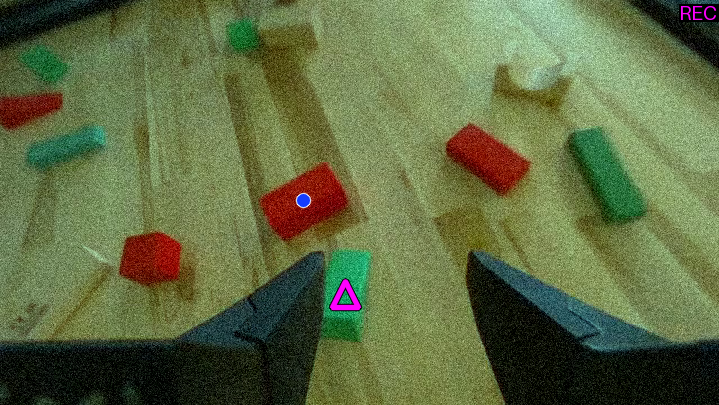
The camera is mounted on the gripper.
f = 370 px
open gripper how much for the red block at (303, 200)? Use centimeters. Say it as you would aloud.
four centimetres
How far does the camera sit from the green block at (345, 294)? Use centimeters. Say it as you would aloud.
twenty-five centimetres
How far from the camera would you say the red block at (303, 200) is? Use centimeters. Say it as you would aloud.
twenty-seven centimetres
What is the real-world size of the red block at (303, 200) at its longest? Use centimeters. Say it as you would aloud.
six centimetres
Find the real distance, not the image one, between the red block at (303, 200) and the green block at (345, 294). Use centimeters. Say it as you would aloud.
eight centimetres
